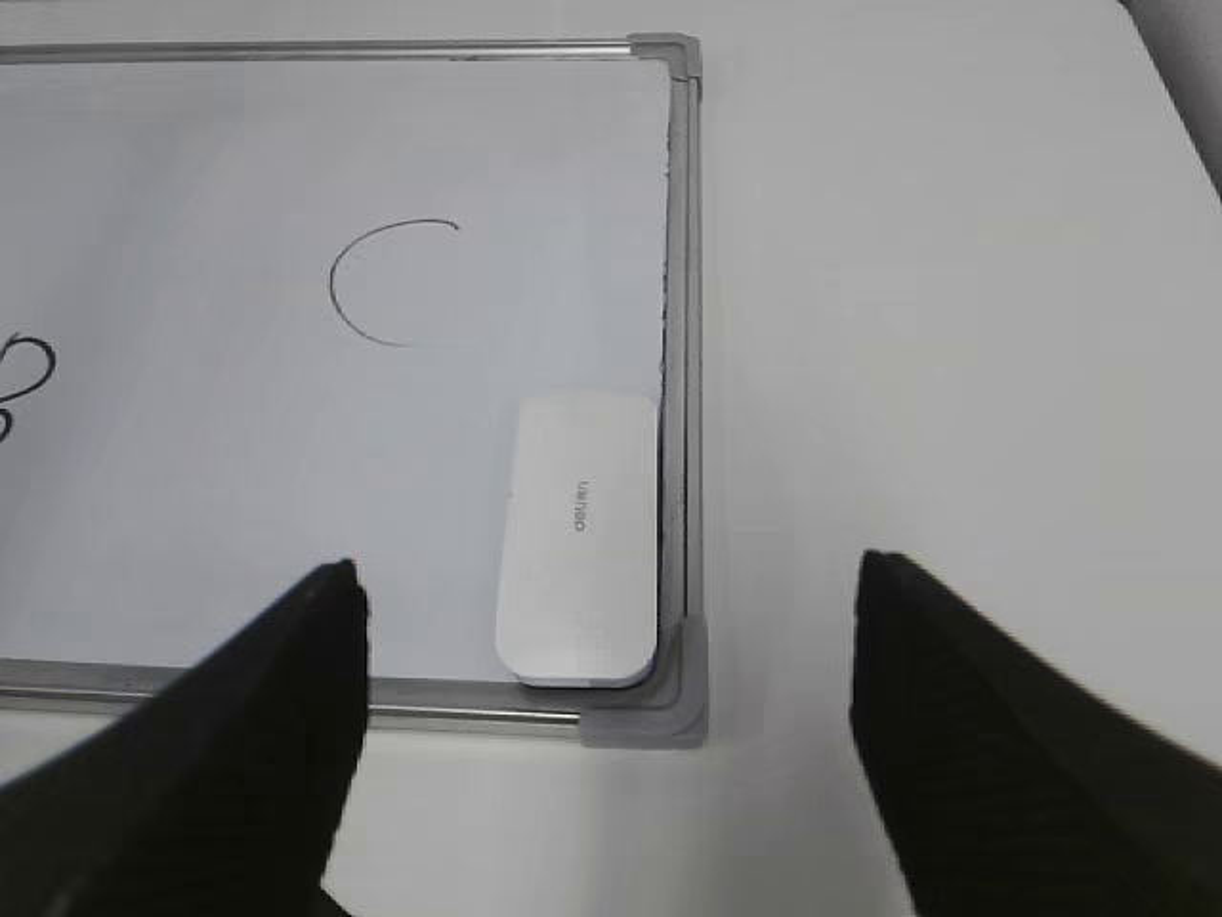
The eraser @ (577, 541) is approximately 62mm in width.
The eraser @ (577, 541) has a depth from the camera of 374mm.
